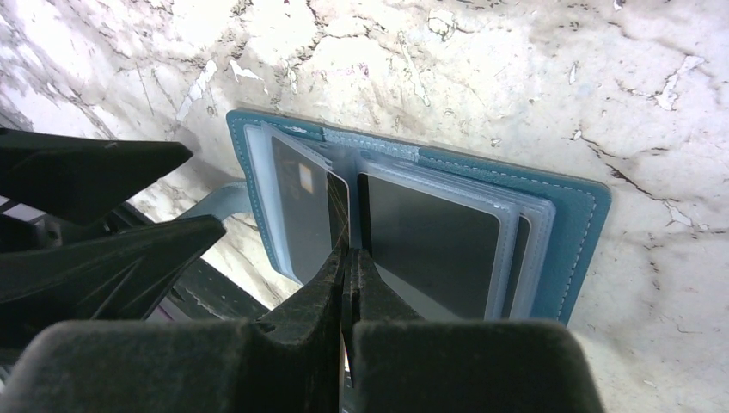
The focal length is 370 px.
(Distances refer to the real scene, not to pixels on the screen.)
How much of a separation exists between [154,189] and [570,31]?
301 mm

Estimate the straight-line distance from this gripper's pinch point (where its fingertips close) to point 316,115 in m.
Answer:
0.058

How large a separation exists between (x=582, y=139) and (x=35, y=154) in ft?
0.719

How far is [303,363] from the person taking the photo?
0.047m

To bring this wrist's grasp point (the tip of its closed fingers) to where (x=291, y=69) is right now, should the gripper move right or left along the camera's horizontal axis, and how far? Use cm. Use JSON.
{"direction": "left", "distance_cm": 2.3}

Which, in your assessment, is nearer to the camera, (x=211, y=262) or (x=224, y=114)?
(x=224, y=114)

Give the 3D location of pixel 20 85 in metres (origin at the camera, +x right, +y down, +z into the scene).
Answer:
(-0.349, -0.124, 0.371)

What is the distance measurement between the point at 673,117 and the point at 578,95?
2.1 cm

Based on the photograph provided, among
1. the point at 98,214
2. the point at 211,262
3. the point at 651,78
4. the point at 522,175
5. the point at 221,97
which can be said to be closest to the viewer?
the point at 651,78

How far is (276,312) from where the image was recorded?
84 mm

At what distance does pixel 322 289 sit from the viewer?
98 mm

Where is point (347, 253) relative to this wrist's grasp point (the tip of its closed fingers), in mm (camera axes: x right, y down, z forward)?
(0, -2, -13)

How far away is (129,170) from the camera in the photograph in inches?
7.77

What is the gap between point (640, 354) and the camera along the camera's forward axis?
0.119 metres

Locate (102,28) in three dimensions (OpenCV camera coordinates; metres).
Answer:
(-0.158, -0.107, 0.220)

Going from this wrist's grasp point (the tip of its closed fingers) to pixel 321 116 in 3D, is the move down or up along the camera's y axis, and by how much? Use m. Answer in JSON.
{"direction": "up", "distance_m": 0.056}

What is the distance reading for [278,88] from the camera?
0.157 metres

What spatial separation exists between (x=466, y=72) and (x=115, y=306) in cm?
18.1

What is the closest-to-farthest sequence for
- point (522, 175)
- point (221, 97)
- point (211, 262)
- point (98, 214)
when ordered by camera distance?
point (522, 175) < point (221, 97) < point (98, 214) < point (211, 262)

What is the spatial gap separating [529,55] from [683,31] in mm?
31

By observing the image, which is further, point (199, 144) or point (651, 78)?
point (199, 144)

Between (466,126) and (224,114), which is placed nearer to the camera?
(466,126)

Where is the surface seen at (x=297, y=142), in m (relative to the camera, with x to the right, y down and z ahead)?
(-0.028, -0.027, 0.151)

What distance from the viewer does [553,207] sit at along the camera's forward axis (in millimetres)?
106

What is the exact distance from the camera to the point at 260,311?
0.288m

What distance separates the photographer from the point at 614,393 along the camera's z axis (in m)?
0.132

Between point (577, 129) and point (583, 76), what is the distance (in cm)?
1.4
